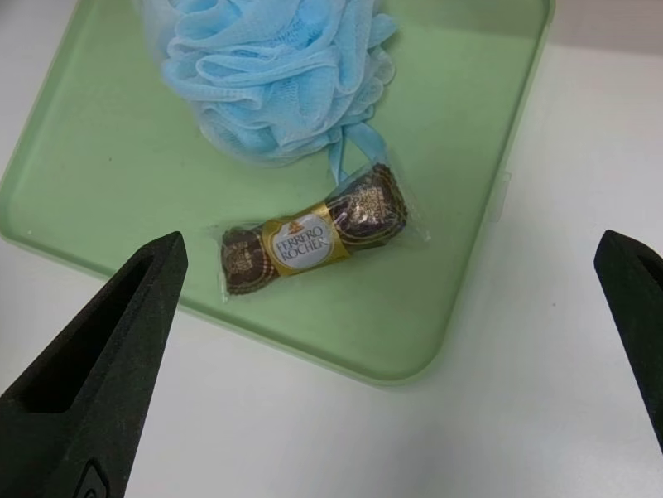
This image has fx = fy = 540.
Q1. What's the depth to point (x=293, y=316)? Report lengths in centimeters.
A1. 33.4

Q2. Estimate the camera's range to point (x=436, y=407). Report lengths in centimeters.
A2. 29.3

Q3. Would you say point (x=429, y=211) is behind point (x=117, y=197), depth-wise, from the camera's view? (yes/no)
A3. no

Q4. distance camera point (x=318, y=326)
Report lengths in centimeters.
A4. 32.7

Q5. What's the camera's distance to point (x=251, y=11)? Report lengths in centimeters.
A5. 27.5

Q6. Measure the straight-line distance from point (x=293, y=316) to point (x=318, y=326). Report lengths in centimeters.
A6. 1.8

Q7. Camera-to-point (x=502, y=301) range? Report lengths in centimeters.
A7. 29.6

